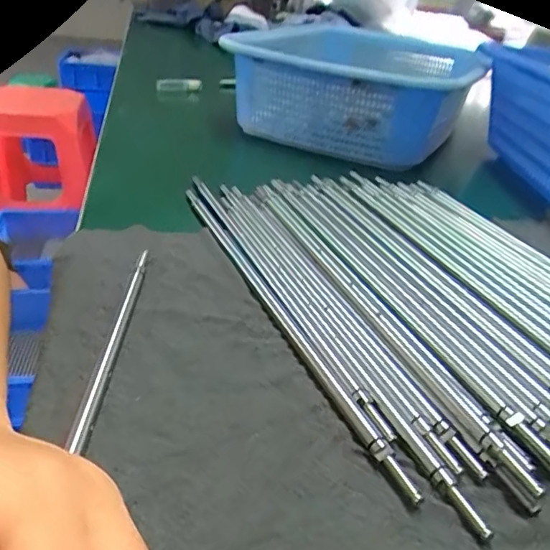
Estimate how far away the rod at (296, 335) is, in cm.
28.5
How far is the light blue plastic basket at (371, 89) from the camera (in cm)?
58.6
